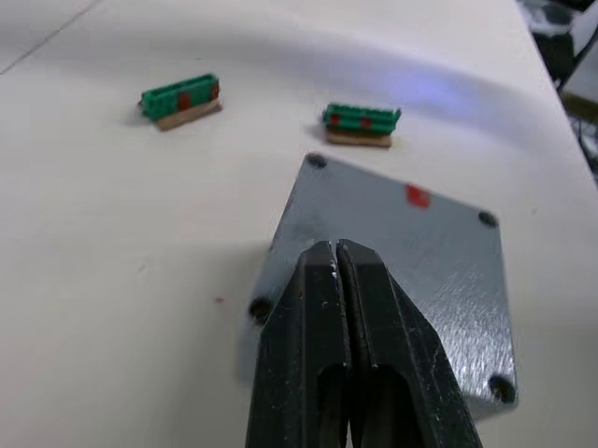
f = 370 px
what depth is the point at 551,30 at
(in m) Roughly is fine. 1.12
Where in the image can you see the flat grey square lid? 411,272
